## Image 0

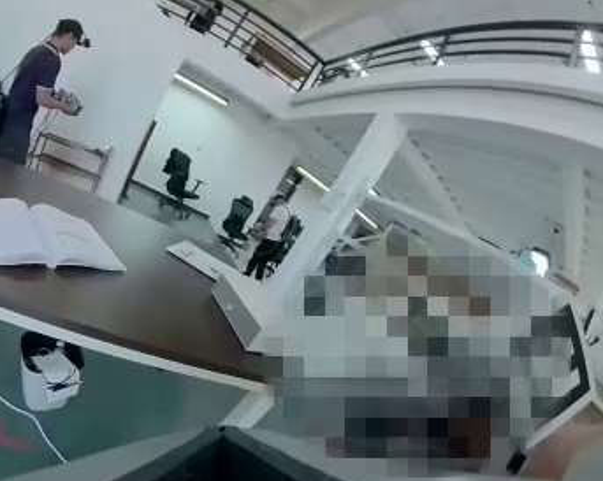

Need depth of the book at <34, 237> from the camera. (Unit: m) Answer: Maybe 0.37m.
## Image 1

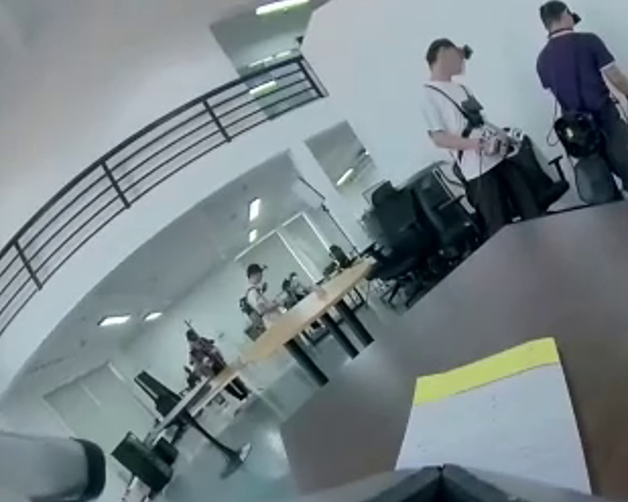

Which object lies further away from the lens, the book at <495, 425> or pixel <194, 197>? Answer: It's pixel <194, 197>.
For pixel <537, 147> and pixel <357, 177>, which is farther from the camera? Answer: I'd go with pixel <357, 177>.
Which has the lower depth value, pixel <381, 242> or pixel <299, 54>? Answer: Pixel <381, 242> is nearer.
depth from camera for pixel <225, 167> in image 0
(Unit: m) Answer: Estimated at 5.40m.
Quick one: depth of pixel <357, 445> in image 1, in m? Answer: About 0.38m from the camera.
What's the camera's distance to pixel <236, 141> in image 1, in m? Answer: Close to 4.41m.
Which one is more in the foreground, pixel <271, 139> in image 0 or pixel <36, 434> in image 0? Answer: I'd say pixel <36, 434> in image 0.
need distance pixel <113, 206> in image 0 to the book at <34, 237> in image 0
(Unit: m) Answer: Roughly 0.59m.
